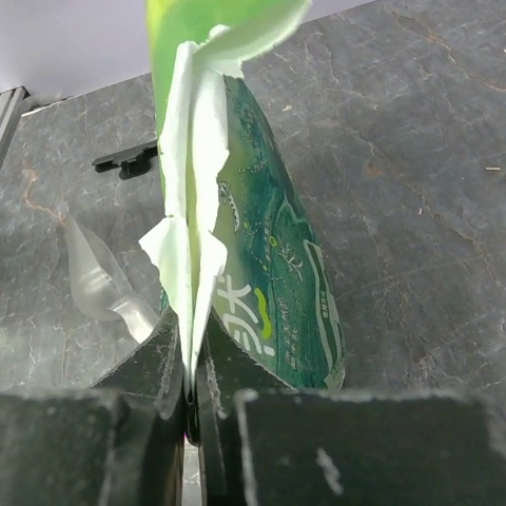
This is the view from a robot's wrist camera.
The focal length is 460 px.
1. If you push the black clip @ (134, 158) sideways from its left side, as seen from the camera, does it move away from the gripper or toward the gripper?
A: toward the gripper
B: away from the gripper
A
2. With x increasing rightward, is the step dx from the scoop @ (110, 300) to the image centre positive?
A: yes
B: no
A
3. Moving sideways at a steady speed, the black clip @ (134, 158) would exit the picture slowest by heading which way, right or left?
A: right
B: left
A
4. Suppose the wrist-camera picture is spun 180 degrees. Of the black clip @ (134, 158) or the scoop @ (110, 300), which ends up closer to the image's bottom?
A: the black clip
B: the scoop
A
